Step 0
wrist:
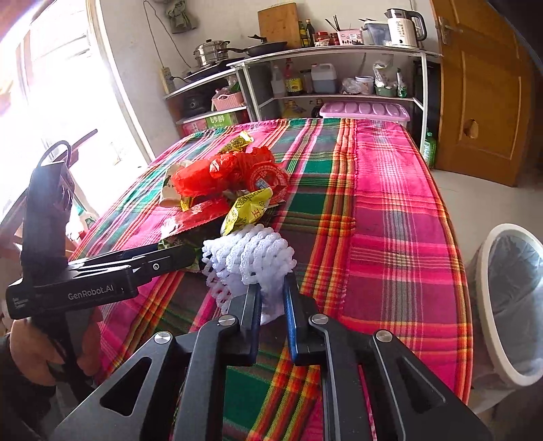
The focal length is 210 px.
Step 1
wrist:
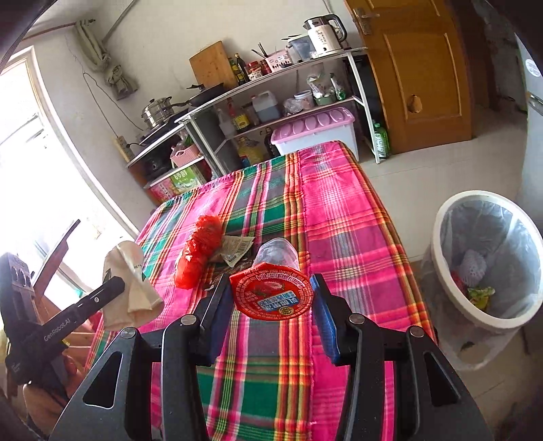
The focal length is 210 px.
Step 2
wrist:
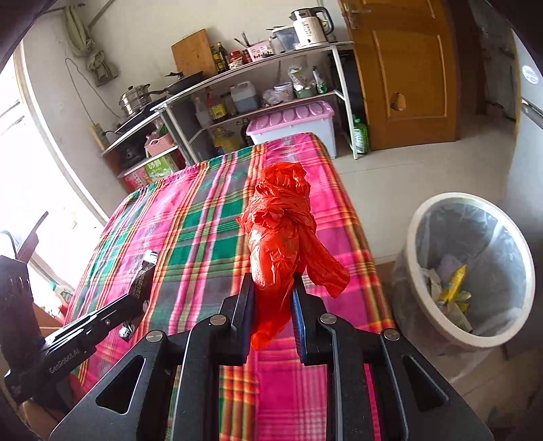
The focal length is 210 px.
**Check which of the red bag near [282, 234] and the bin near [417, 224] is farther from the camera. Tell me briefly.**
Looks like the bin.

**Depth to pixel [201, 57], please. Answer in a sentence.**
I'd say 40.6 inches.

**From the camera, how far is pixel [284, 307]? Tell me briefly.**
Depth: 4.1 inches.

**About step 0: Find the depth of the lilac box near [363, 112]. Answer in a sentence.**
That's 37.8 inches.

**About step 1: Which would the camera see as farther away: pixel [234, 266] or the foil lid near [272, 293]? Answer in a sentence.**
The farther one is pixel [234, 266].

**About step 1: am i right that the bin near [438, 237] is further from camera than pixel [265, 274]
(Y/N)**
Y

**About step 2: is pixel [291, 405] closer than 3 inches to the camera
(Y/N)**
N

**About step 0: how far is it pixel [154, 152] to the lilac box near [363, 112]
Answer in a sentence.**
That's roughly 57.6 inches.

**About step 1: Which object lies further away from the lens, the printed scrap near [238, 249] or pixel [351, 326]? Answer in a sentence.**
It would be the printed scrap near [238, 249].

